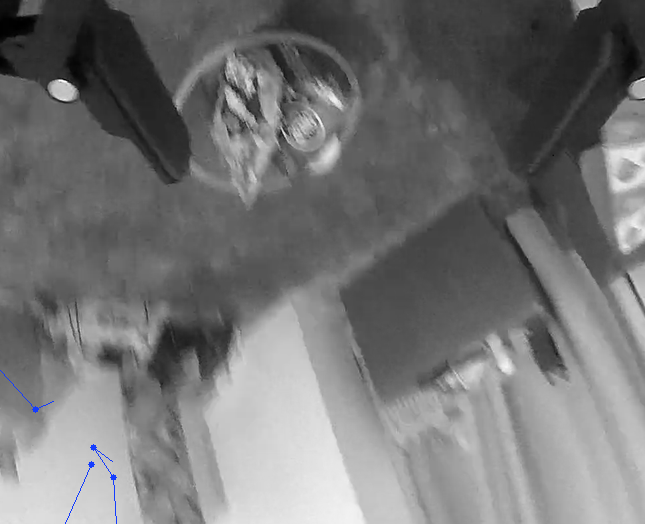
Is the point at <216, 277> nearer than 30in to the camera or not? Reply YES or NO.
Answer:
NO.
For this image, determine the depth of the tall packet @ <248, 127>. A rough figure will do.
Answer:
Around 19in.
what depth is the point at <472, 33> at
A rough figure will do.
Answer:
Around 27in.
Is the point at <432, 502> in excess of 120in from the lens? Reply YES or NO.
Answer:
NO.
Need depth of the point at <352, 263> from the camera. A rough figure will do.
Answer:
Around 51in.
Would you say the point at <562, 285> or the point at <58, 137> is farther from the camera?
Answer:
The point at <562, 285>.
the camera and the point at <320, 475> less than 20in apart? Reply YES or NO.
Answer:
NO.
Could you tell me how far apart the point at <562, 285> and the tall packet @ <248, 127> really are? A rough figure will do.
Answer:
Around 43in.
